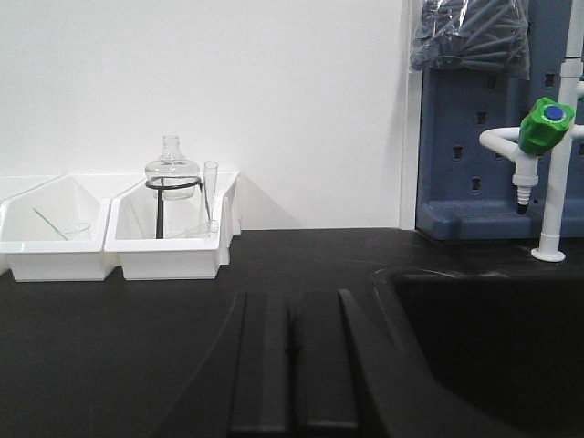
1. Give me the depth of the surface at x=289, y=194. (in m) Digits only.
0.820
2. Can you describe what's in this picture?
A black counter holds two white trays with clear glassware on the left, while a white tap with a green knob stands in front of a blue panel on the right, with a dark gripper in the foreground.
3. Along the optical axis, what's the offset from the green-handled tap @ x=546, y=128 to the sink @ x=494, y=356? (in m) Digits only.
0.103
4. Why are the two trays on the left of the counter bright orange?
They aren't orange; both trays are white.
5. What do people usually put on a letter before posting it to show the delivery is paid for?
A postage stamp
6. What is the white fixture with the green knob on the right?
A lab-style water tap
